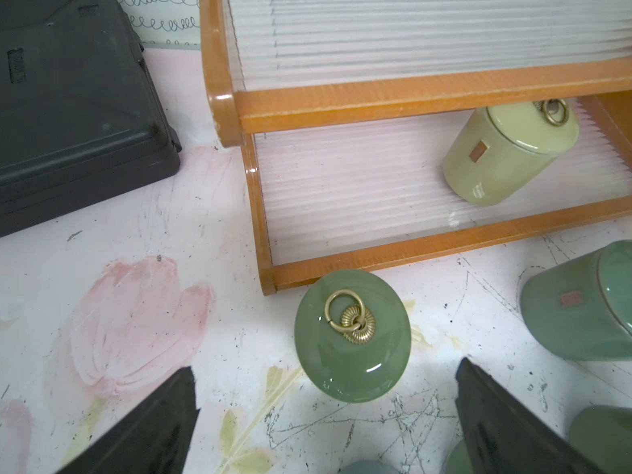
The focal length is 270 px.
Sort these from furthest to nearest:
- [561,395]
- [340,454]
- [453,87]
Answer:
[561,395] → [340,454] → [453,87]

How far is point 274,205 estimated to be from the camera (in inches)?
11.24

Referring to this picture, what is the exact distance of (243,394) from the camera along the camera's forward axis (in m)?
0.223

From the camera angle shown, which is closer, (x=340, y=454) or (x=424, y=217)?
(x=340, y=454)

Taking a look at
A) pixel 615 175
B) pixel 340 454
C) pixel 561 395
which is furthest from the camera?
pixel 615 175

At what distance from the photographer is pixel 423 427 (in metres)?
0.220

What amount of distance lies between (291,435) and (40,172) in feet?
0.906

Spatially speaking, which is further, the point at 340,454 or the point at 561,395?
the point at 561,395

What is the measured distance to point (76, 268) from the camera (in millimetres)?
254

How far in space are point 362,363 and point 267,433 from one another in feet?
0.370

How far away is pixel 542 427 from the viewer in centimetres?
6.5

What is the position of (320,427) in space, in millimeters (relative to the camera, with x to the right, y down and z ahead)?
(4, 140, 218)

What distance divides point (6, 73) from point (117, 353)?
0.253 meters

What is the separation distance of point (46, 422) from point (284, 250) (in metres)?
0.210

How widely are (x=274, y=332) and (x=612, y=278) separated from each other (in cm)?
25.8

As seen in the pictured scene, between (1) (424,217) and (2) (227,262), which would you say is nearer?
(2) (227,262)

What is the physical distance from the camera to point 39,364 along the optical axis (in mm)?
225

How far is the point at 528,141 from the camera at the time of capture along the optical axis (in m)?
0.205

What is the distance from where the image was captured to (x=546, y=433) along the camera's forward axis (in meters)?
0.063

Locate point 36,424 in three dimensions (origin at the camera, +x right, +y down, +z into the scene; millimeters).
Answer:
(-203, 128, 211)

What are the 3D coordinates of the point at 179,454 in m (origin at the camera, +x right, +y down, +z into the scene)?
(-0.042, 0.063, 0.088)

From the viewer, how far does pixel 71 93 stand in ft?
0.808

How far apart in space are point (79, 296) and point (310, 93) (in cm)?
25.7
